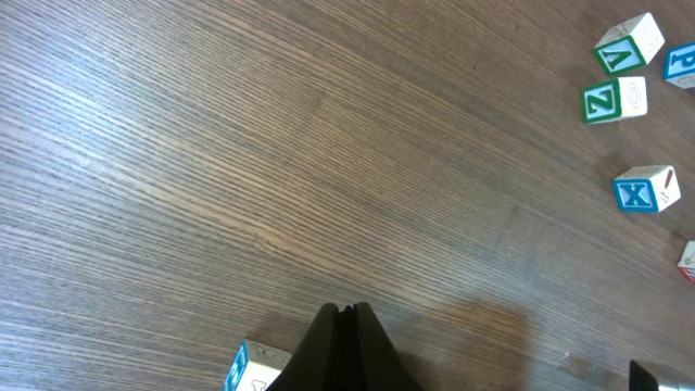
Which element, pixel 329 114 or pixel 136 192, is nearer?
pixel 136 192

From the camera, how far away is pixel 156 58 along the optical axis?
7.19 inches

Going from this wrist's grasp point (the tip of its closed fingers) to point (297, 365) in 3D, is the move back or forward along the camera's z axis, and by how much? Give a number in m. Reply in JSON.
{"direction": "back", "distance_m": 0.033}

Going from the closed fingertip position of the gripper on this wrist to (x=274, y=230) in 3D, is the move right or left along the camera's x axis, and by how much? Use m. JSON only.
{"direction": "left", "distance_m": 0.042}

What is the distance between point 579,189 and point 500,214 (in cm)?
8.5

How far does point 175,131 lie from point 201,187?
0.032 meters

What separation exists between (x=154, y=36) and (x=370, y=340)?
19.0 cm

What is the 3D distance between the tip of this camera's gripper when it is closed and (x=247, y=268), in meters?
0.117

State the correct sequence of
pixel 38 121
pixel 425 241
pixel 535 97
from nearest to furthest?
pixel 38 121 → pixel 425 241 → pixel 535 97

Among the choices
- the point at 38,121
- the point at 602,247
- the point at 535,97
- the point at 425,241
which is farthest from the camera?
the point at 602,247

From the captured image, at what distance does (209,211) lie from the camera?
0.628ft

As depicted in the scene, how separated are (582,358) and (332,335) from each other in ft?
1.022

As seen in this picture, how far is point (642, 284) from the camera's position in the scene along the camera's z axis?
0.315 metres

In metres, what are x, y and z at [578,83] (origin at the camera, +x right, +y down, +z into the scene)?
(0.189, -0.093, 0.287)

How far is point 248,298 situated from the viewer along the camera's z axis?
0.651ft

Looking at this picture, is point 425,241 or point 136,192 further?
point 425,241

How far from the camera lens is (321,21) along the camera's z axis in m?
0.213

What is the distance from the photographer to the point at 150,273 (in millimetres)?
182

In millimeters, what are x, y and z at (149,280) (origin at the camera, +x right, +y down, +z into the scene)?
(-103, 44, 181)

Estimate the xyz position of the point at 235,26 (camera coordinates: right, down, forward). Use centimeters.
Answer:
(-6.3, -9.5, 19.6)

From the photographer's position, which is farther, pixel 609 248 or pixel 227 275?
pixel 609 248

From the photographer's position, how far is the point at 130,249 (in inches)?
7.03

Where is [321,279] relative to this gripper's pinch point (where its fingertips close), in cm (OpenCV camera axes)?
(-1.5, 1.6, 11.8)

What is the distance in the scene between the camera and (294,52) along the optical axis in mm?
207

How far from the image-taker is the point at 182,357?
7.35 inches

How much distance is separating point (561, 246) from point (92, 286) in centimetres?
31.8

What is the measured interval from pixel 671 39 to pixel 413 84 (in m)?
0.286
